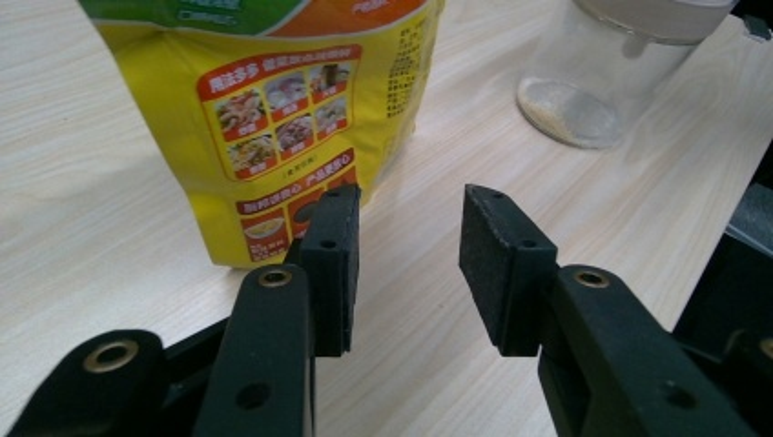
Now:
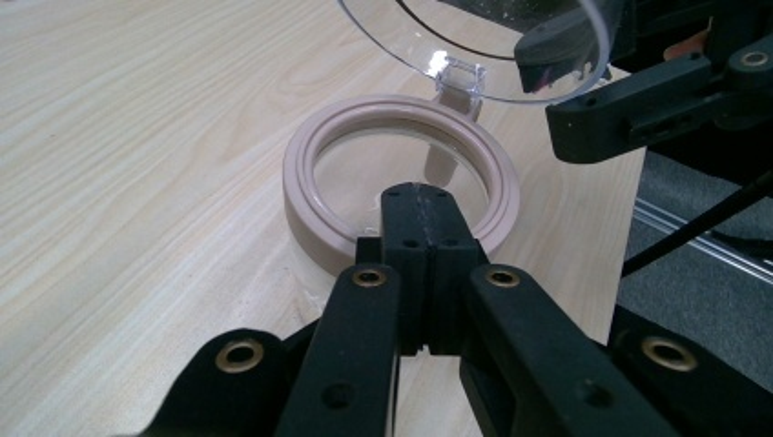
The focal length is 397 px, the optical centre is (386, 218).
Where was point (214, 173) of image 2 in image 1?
[451, 28]
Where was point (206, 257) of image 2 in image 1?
[452, 67]
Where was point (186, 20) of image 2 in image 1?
out of view
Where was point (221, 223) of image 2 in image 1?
[459, 53]
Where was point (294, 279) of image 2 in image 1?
[512, 92]
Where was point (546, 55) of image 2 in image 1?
moved
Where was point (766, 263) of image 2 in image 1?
out of view
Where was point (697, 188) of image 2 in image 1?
out of view
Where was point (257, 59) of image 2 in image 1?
out of view
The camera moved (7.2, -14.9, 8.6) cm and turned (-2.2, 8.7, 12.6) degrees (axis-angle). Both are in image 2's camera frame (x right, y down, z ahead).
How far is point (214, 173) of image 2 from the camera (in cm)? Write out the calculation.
Same point in image 1: (451, 28)
Lens distortion: small
With the camera's turn undone = (451, 28) rotated by (2.2, -8.7, -12.6) degrees = (346, 7)
Disparity in y = 7 - 173 = -166 px
Pixels from centre = 7 - 218 = -211 px
Depth = (focal length · move down - pixels from centre · move ahead) / disparity = (397 · (-14.9) - (-211) · 8.6) / (-166) = (-5915.3 - (-1814.6)) / (-166) = -4100.7 / (-166) = 24.7 cm
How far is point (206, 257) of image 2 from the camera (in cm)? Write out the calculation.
Same point in image 1: (452, 67)
Lens distortion: small
With the camera's turn undone = (452, 67) rotated by (2.2, -8.7, -12.6) degrees = (356, 46)
Disparity in y = 46 - 257 = -211 px
Pixels from centre = 46 - 218 = -172 px
Depth = (focal length · move down - pixels from centre · move ahead) / disparity = (397 · (-14.9) - (-172) · 8.6) / (-211) = (-5915.3 - (-1479.2)) / (-211) = -4436.1 / (-211) = 21.0 cm
